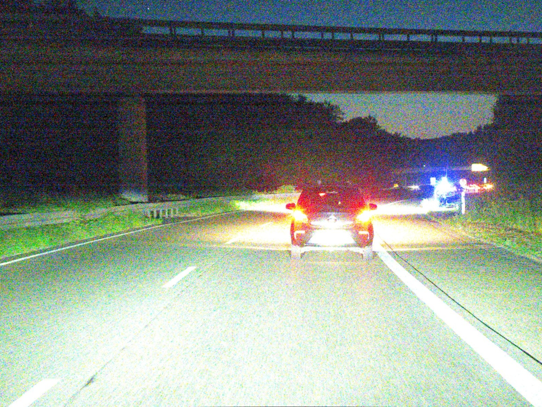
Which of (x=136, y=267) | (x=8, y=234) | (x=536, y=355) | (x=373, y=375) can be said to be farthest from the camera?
(x=8, y=234)

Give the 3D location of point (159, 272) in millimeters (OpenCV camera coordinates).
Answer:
(-1845, 1130, 19271)

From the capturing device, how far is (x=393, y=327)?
40.1 ft

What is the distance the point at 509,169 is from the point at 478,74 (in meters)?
14.4

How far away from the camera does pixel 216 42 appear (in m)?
45.8

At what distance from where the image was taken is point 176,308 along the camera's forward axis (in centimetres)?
1398

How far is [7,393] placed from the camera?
27.3 ft

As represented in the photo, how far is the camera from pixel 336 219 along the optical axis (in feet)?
70.3

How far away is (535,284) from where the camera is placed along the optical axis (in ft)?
57.5

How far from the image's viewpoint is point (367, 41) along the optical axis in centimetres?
4845

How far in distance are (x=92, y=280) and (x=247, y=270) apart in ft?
9.76

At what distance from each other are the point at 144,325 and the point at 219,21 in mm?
33093

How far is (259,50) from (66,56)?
7.60m

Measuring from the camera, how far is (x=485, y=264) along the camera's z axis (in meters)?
21.8

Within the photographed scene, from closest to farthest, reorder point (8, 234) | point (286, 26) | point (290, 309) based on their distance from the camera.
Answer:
1. point (290, 309)
2. point (8, 234)
3. point (286, 26)

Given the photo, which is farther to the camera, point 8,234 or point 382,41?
point 382,41

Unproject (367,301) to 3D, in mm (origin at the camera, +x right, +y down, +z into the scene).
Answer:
(1237, 1251, 14880)

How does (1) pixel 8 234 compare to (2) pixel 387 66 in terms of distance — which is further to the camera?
(2) pixel 387 66

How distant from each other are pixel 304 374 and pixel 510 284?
8.94 metres

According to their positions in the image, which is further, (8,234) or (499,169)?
(499,169)

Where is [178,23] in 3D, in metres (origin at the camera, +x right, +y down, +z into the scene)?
(-3.55, -6.85, 44.44)

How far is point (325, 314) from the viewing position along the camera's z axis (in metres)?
13.4

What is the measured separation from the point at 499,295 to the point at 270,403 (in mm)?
8279
